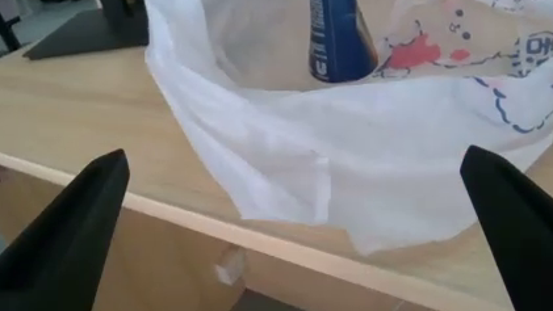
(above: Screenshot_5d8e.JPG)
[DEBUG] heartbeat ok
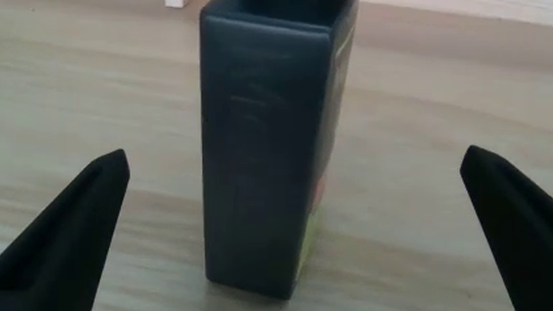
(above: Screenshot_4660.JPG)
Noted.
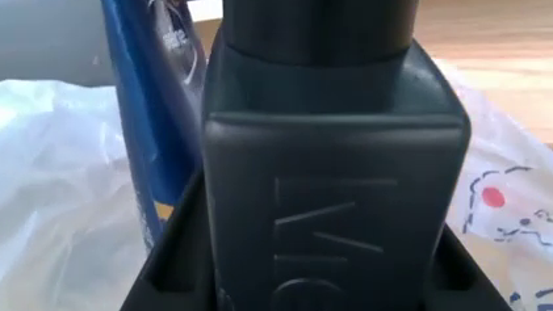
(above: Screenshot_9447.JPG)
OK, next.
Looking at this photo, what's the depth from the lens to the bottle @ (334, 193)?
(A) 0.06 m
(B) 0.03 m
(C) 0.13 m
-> A
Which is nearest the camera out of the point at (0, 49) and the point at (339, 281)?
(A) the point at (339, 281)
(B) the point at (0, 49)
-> A
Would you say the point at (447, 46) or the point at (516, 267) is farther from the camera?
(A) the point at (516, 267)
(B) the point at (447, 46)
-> B
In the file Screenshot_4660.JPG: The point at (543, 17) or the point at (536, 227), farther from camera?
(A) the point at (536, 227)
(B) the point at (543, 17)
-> B
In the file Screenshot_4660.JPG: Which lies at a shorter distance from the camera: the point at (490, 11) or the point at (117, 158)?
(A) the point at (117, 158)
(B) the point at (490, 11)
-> A
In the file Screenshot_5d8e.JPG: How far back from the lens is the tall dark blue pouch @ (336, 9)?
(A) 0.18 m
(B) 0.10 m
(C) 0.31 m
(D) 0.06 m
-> C
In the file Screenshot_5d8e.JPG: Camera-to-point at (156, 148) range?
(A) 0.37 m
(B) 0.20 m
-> A
